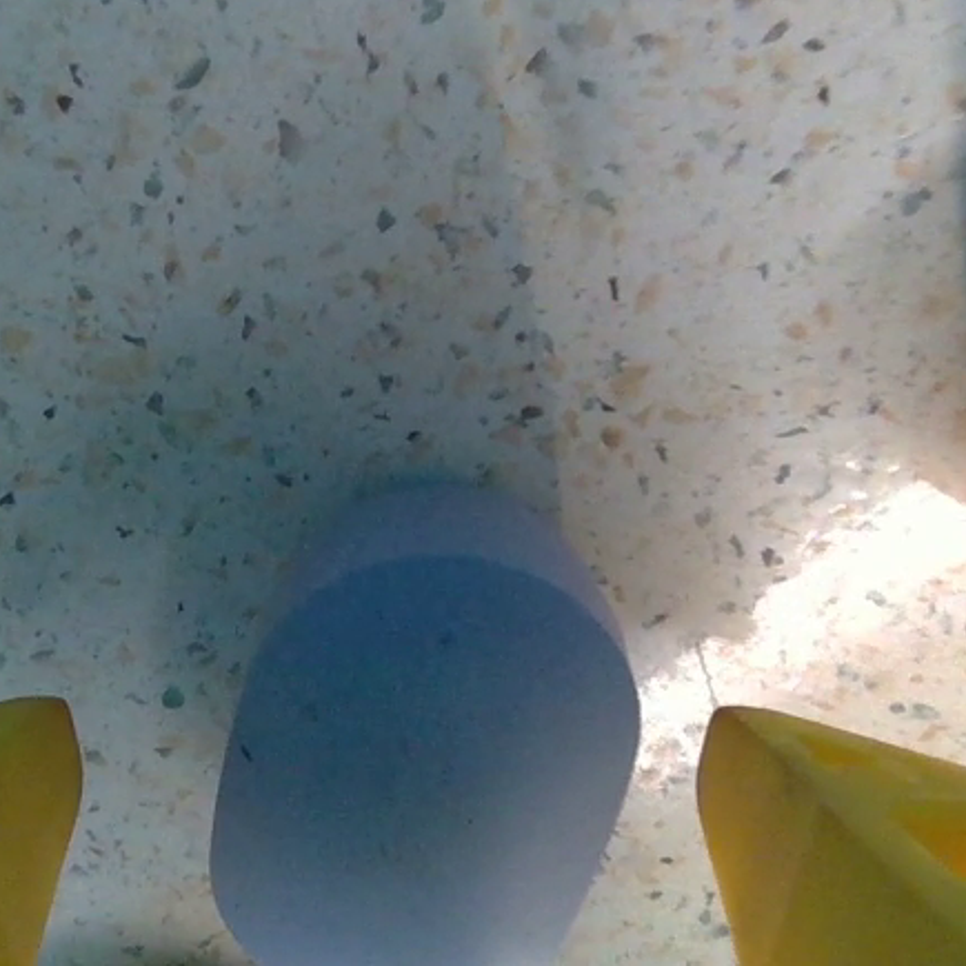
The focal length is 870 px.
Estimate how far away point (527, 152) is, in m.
0.090
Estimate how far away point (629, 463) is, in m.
0.100
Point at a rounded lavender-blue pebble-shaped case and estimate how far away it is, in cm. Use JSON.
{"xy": [427, 722], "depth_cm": 8.2}
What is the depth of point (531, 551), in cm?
8.4
